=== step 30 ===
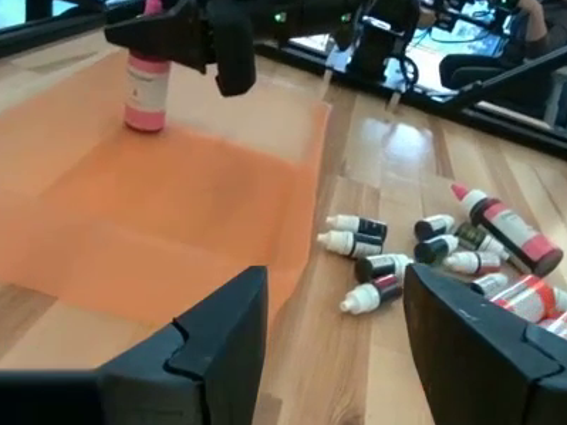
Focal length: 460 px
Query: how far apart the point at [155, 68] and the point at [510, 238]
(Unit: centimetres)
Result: 33.3
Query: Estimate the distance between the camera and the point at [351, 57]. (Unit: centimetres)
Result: 72.0
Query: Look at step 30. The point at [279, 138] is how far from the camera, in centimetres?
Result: 46.0
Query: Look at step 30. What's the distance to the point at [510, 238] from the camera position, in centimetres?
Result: 39.1
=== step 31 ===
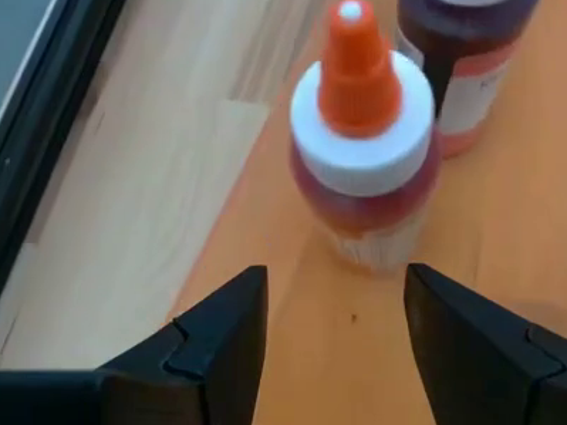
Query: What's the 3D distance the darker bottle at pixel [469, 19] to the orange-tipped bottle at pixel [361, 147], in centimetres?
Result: 4.6
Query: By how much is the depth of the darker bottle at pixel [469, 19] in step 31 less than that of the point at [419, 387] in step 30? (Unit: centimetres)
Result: 15.6
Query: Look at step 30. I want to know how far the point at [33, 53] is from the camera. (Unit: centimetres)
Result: 49.3
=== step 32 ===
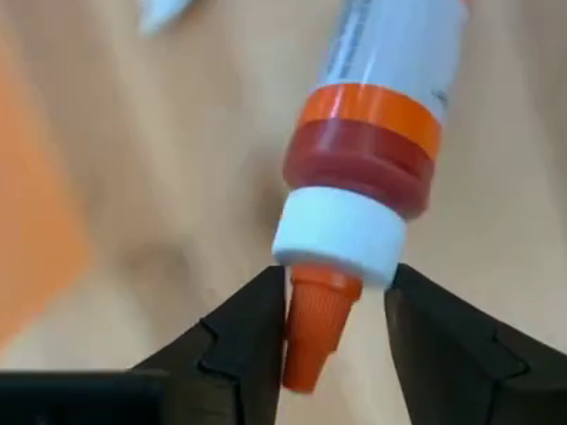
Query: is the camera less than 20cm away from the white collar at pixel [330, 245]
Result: yep
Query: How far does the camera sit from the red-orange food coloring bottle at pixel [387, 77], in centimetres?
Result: 9.5
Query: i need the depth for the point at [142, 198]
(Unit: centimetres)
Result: 18.0
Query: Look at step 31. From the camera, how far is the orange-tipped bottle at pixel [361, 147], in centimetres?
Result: 9.7
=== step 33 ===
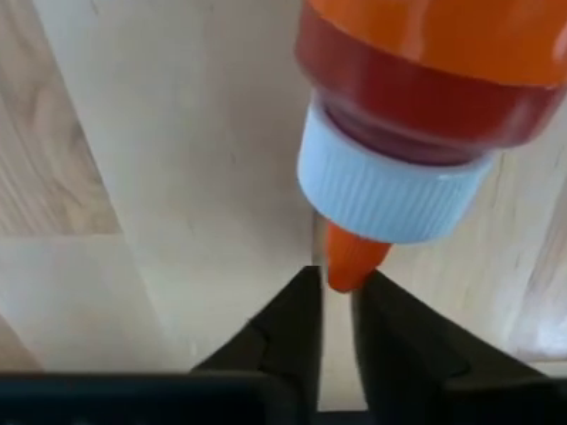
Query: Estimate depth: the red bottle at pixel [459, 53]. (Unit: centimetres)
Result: 5.3
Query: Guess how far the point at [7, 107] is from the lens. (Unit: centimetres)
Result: 8.7
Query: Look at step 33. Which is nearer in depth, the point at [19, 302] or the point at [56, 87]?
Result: point at [56, 87]
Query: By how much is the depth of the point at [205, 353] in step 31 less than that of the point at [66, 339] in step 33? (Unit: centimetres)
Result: 7.8
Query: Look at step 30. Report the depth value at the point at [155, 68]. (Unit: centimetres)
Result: 38.1
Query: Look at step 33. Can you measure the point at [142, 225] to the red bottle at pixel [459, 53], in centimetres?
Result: 8.0
